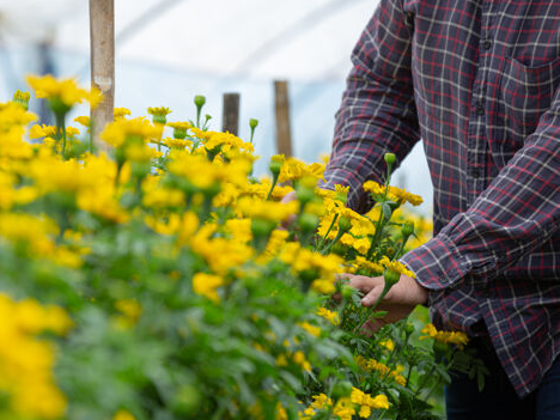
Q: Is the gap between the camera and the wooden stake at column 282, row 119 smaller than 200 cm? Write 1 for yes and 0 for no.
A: 0
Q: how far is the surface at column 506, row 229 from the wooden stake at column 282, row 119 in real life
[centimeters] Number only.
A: 177.1
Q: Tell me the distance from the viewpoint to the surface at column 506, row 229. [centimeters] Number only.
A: 161.9
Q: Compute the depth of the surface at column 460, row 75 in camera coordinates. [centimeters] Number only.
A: 179.5
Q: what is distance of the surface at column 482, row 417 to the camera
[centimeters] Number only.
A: 193.0
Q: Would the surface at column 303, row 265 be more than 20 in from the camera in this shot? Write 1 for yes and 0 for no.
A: 1
